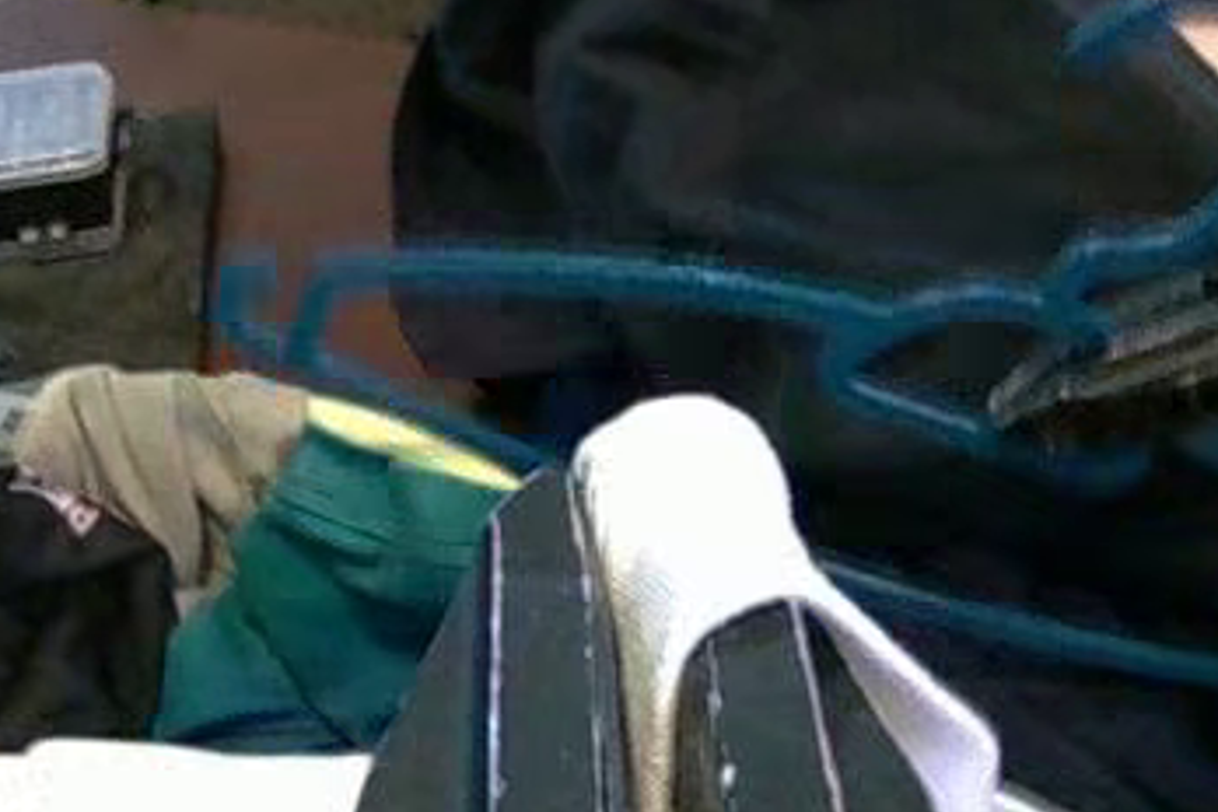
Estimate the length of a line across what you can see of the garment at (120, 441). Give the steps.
Physical size: about 7.0 cm
Edge pixels: (37, 401), (254, 507)
Apparent size = sqrt((254 - 37)^2 + (507 - 401)^2) = 242 px
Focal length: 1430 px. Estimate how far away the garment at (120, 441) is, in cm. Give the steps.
Distance from the camera = focal length * physical size / apparent size = 1430 * 7.0 / 242 = 41.4 cm
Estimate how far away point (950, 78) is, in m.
0.414
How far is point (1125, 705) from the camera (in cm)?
38.2
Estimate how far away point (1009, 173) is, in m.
0.394
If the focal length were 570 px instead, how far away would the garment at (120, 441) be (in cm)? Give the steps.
Distance from the camera = focal length * physical size / apparent size = 570 * 7.0 / 242 = 16.5 cm
